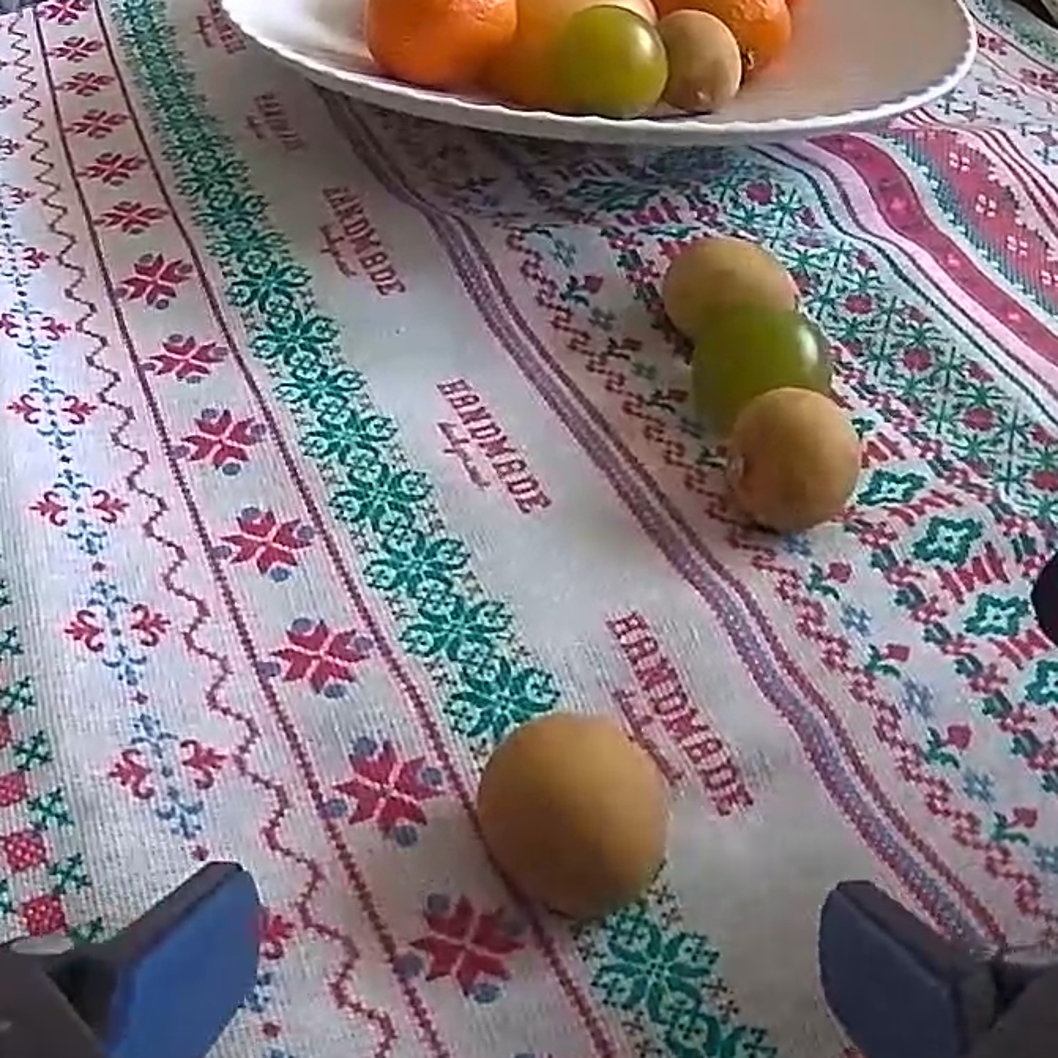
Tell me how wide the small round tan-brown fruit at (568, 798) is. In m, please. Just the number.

0.026

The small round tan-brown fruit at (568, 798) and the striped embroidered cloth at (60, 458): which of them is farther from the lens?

striped embroidered cloth

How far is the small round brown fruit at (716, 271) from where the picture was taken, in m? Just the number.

0.238

